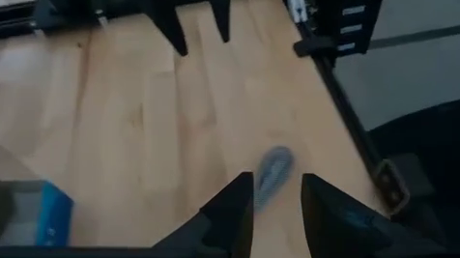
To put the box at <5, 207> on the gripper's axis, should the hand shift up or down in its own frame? down
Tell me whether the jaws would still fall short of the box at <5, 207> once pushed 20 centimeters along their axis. no
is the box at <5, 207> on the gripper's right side no
